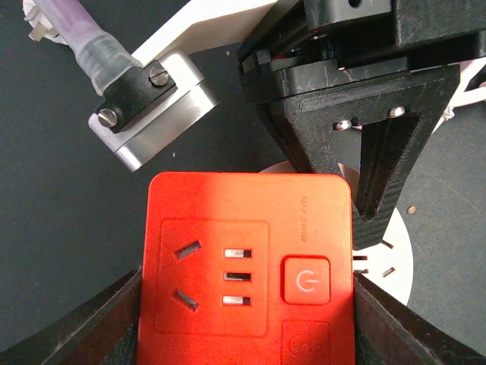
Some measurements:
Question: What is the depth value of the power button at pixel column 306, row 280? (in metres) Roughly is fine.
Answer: 0.08 metres

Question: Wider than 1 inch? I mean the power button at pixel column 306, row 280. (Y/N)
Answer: N

